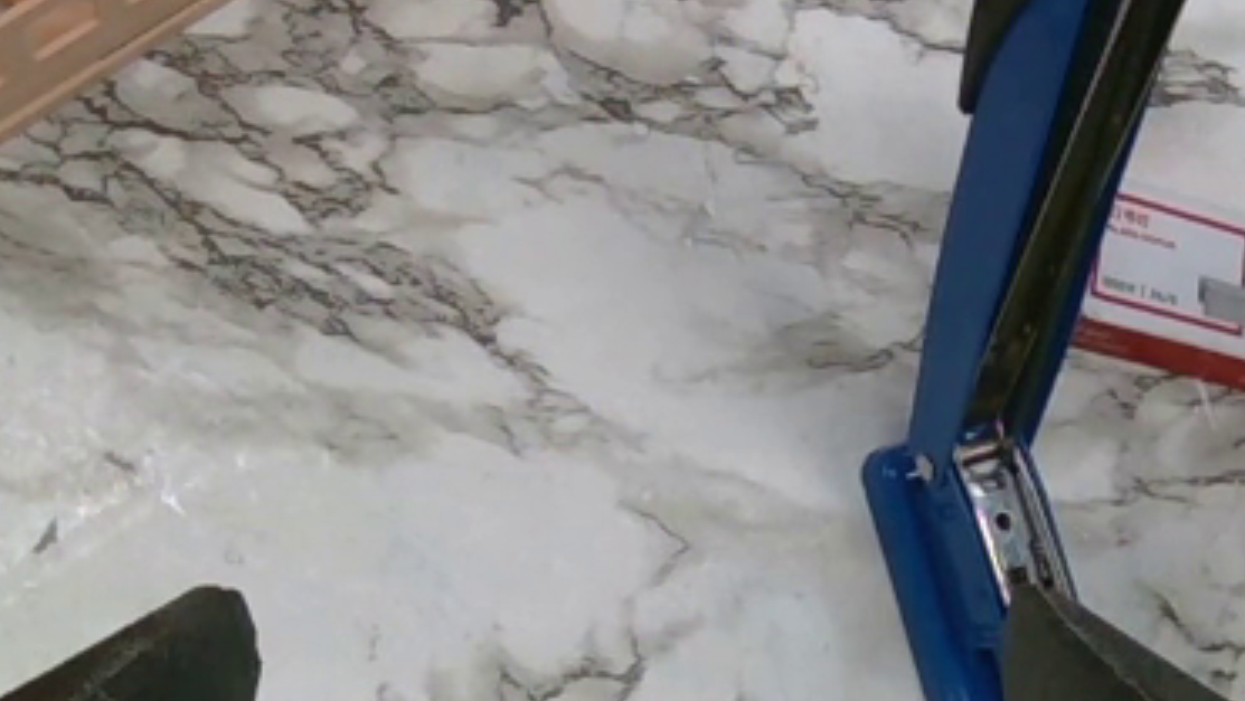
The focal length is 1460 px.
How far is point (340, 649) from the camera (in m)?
0.291
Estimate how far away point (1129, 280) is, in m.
0.339
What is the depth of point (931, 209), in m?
0.344
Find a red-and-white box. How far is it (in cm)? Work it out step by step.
Pixel: (1209, 276)
Endpoints: (1186, 374), (1231, 213)
Apparent size = √((1231 - 1186)² + (374 - 213)²) = 167 px
Real size ≈ 4.1 cm
Distance from the camera = focal length × real size / apparent size = 1460 × 4.1 / 167 = 35.8 cm
